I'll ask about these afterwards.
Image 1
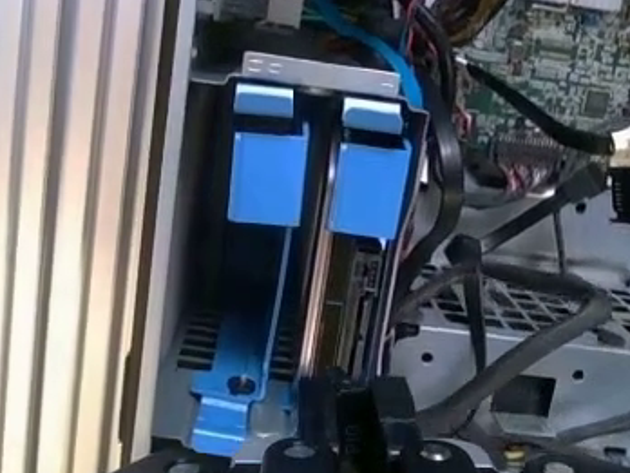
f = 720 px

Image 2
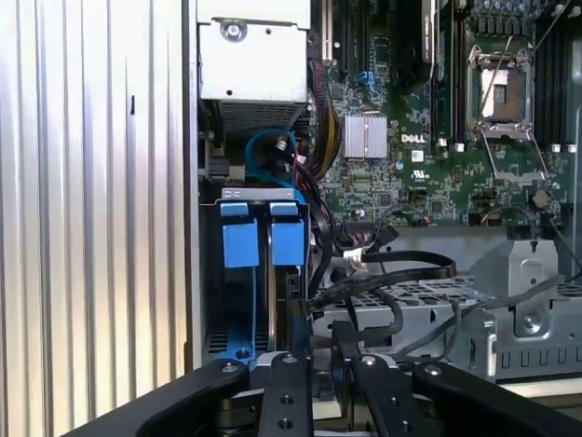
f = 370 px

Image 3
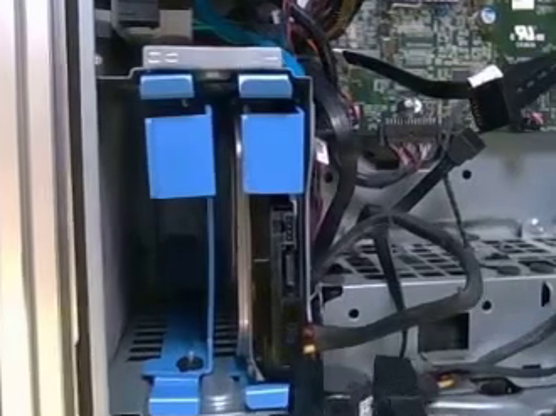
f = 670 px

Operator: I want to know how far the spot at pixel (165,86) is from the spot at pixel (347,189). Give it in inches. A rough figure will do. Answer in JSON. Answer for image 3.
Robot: {"value_in": 3}
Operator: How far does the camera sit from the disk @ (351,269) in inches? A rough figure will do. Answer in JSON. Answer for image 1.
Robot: {"value_in": 9}
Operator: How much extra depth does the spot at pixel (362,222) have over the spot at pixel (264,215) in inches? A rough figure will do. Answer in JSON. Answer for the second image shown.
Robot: {"value_in": 6}
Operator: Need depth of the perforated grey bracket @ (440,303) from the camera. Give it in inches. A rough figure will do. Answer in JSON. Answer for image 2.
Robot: {"value_in": 12}
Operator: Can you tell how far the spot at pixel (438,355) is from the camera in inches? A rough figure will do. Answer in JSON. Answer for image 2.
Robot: {"value_in": 12}
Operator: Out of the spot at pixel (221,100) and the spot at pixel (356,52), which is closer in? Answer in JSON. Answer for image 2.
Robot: {"value": "spot at pixel (221,100)"}
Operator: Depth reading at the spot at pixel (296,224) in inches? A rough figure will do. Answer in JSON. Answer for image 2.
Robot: {"value_in": 9}
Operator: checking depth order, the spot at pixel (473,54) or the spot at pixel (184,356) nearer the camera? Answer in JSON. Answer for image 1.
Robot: {"value": "spot at pixel (184,356)"}
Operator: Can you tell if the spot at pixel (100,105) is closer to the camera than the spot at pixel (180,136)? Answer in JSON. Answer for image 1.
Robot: {"value": false}
